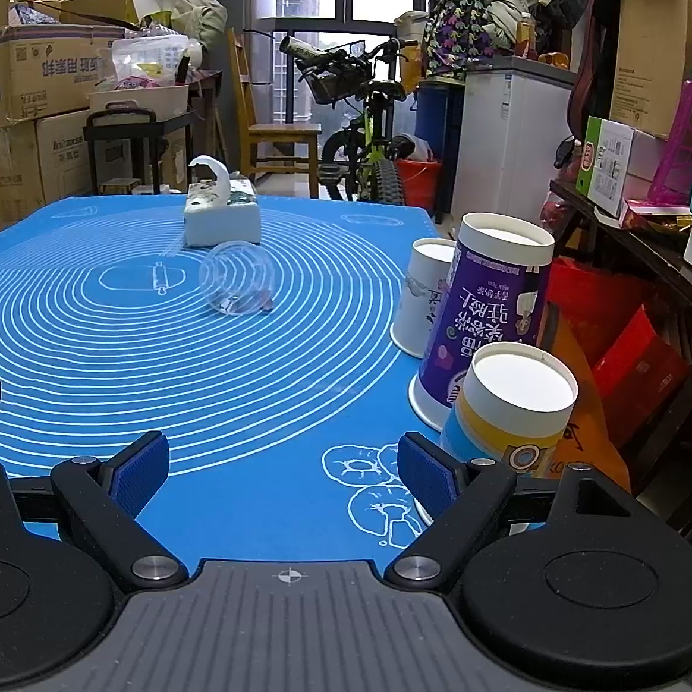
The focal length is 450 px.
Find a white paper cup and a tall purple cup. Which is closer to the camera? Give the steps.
White paper cup: at (423, 297), depth ≈ 31.0 cm
Tall purple cup: at (487, 324), depth ≈ 22.0 cm
Compare the depths: 22.0 < 31.0
Closer: tall purple cup
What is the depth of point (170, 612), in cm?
4.7
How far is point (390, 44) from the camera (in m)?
1.282
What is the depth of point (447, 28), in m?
1.561
